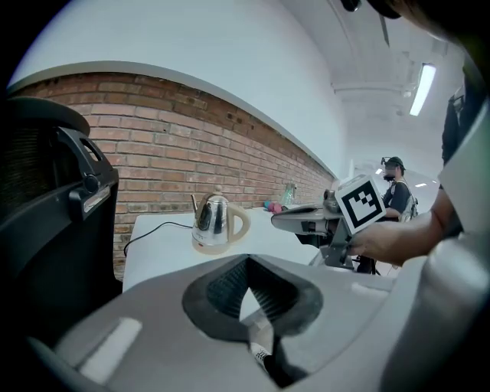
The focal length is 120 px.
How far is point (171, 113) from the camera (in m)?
0.448
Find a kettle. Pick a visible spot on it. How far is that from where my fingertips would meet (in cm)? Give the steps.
Where the fingertips would meet: at (255, 249), depth ≈ 11.0 cm
Kettle: at (213, 229), depth ≈ 37.8 cm
Ahead = object depth - fingertip depth = 37.8 - 11.0 = 26.8 cm
Right of the fingertips ≈ -12.7 cm
Down from the fingertips ≈ 5.9 cm
Total distance = √(ahead² + right² + down²) = √(26.8² + (-12.7)² + 5.9²) = 30.2 cm
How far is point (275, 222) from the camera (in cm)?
22.3
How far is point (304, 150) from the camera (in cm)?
121.4
